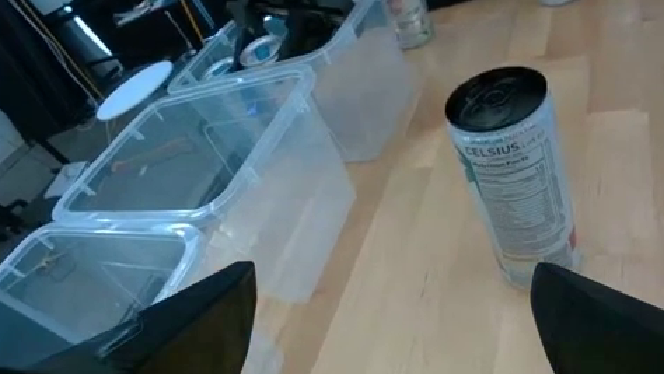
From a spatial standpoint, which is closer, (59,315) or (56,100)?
(59,315)

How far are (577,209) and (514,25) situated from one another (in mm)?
335

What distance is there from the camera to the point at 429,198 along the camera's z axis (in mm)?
437

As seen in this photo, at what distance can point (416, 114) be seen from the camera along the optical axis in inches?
21.65

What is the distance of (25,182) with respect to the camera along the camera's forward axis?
364.7 centimetres

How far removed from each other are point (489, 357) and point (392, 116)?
1.051 feet

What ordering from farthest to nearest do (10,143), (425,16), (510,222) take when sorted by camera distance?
(10,143)
(425,16)
(510,222)

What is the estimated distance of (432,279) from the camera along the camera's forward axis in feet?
1.215

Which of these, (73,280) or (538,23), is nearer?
(73,280)

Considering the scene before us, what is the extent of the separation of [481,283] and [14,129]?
4.625m

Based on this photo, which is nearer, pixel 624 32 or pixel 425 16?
pixel 624 32

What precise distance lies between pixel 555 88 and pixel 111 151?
0.481 meters

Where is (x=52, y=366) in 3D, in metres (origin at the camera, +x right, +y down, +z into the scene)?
(-0.038, 0.024, 0.061)

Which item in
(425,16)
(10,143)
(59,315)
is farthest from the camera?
(10,143)

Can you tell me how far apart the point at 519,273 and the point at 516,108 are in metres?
0.128

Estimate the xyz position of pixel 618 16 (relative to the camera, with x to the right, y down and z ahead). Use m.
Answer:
(0.325, -0.194, 0.514)

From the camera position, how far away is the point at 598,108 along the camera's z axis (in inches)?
16.77

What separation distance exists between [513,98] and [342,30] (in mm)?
253

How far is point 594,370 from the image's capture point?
79 mm

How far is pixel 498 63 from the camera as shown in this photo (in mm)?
553

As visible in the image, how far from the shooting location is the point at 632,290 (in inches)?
11.57

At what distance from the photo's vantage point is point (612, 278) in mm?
306

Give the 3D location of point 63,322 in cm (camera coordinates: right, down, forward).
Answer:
(-26.5, 13.4, 44.4)
